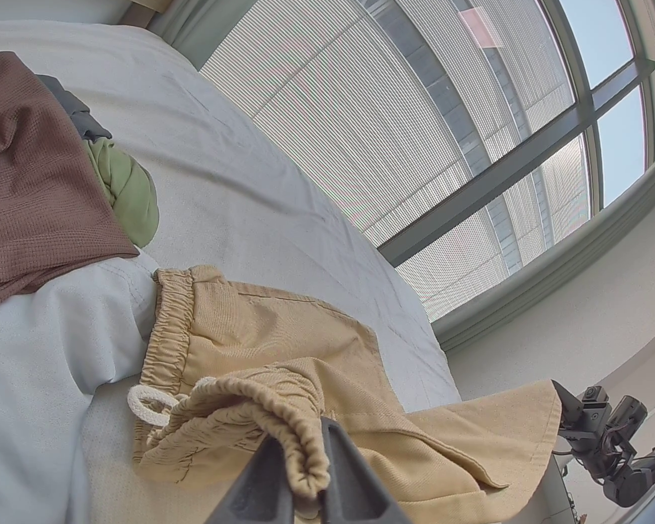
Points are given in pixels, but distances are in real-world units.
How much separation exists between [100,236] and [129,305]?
6.1 centimetres

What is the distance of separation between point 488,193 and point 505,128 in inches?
15.35

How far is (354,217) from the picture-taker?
55.19 inches

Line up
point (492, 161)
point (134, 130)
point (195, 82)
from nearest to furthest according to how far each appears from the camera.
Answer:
point (134, 130) < point (195, 82) < point (492, 161)

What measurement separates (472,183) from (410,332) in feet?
3.285

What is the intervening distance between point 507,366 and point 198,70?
8.213 ft

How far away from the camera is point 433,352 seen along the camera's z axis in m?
1.061

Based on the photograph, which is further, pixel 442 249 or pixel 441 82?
pixel 442 249

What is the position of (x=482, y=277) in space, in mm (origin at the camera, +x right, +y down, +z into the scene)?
(1108, 95, 1713)

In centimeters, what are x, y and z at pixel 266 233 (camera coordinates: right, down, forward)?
(-10.8, -5.2, 45.4)

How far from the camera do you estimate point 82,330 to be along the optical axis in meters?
0.108

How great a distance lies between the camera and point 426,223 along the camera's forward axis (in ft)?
4.738

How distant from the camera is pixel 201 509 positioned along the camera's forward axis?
0.124 meters

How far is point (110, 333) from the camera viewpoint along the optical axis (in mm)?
128

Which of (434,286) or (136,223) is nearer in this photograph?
(136,223)

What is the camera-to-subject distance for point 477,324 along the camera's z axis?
176.5 centimetres

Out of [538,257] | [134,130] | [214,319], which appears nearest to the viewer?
[214,319]

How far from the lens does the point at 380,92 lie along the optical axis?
1056mm

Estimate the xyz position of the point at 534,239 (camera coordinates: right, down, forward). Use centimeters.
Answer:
(145.7, -18.5, 157.0)

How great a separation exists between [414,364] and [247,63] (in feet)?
4.152

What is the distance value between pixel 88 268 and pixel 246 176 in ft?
1.432

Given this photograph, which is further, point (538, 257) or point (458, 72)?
point (538, 257)

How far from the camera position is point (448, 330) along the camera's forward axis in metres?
1.756
